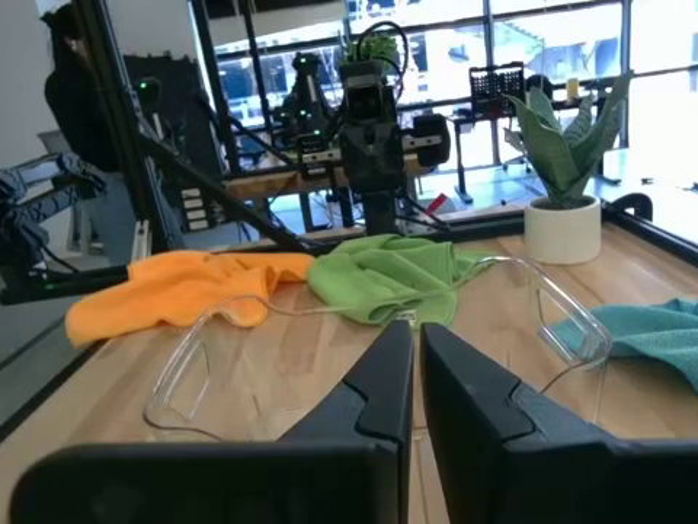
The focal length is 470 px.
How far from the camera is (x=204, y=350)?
0.539 metres

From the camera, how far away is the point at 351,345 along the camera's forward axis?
1.615ft

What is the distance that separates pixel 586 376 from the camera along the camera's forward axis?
0.376m

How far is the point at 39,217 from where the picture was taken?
834mm

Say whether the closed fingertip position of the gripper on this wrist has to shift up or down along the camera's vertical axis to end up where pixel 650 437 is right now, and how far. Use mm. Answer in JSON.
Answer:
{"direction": "down", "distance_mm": 100}

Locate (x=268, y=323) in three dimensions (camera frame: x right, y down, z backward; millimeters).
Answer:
(-96, 75, -578)

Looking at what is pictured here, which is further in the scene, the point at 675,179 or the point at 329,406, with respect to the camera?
the point at 675,179

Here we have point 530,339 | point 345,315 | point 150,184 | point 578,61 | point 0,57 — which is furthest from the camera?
point 578,61

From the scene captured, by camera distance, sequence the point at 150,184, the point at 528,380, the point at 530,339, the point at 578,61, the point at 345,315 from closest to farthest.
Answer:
1. the point at 528,380
2. the point at 530,339
3. the point at 345,315
4. the point at 150,184
5. the point at 578,61

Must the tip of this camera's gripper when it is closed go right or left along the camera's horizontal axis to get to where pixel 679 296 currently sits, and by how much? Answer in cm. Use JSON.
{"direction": "right", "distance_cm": 32.8}

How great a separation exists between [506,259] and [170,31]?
108.40 inches

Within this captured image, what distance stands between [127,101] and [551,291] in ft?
2.099

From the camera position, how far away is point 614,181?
3873mm

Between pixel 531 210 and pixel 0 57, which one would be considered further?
pixel 0 57

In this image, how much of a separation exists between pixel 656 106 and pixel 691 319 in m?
4.167

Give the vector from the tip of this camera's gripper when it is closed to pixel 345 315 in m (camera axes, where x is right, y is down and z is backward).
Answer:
(-0.022, 0.042, -0.441)

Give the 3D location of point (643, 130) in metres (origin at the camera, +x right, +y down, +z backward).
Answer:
(2.461, -1.101, -3.749)

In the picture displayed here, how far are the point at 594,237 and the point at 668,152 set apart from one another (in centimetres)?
396.8

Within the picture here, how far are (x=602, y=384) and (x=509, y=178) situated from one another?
3.426 meters

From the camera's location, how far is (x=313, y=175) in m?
0.614

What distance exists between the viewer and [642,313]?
0.394 meters

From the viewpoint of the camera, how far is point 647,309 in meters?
0.393

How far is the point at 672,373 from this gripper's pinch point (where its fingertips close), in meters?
0.356

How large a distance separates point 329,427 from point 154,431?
0.402 metres

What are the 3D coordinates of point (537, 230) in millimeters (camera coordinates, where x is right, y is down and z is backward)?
(253, -42, -617)

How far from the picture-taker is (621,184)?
3828 millimetres

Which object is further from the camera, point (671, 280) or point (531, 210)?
point (531, 210)
